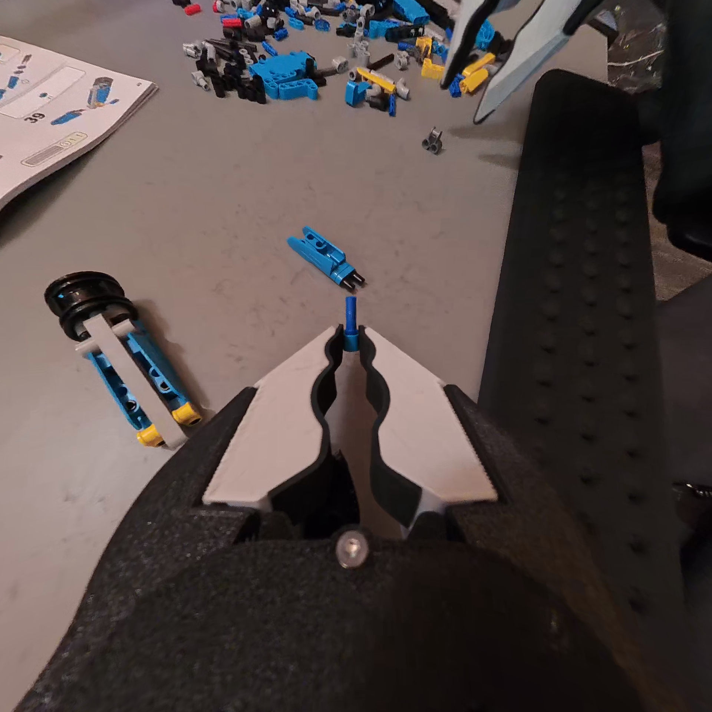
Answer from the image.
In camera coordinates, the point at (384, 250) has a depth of 20.8cm.
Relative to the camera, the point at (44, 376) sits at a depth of 14.9cm.
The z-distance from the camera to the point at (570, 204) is 21.9cm.
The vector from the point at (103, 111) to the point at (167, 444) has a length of 25.6cm.
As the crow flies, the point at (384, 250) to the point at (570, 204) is 14.4cm.
